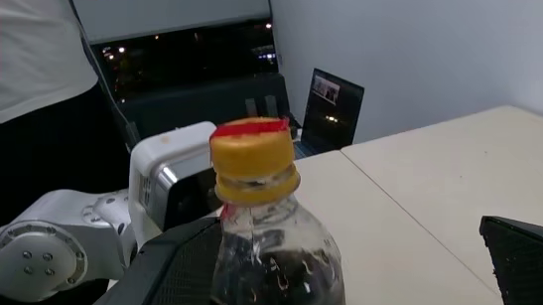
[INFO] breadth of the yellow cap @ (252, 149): 27mm
